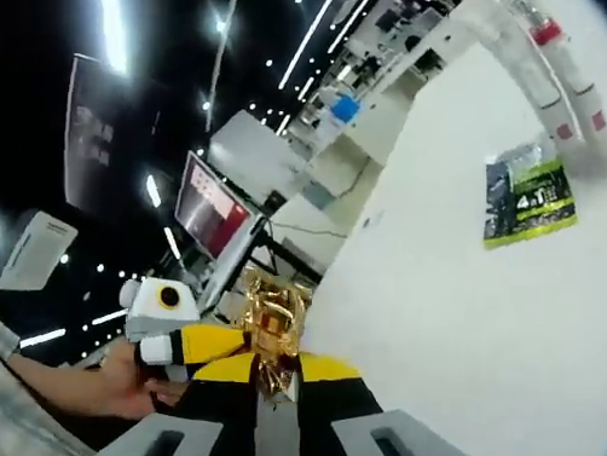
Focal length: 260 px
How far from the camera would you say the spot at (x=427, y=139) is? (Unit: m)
0.557 meters

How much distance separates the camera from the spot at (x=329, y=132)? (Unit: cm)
351.5 centimeters

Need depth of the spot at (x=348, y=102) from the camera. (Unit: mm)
2925 millimeters

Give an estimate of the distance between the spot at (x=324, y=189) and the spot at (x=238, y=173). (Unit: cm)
166.3 centimeters

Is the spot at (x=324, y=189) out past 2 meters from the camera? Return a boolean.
true

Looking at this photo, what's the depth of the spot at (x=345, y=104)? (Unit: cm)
293.4 centimeters

